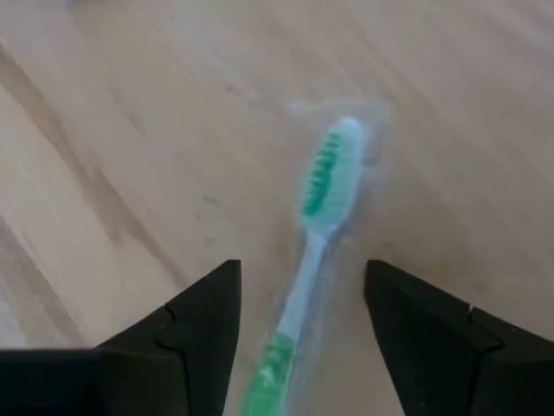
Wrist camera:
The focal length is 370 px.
Which way in the onboard image, up or down, gets the tool pointing at the toothbrush at (334, 173)?
Answer: up
How far do the fingertips need to slide left or right to match up with the toothbrush at (334, 173)?
Answer: 0.7 cm right
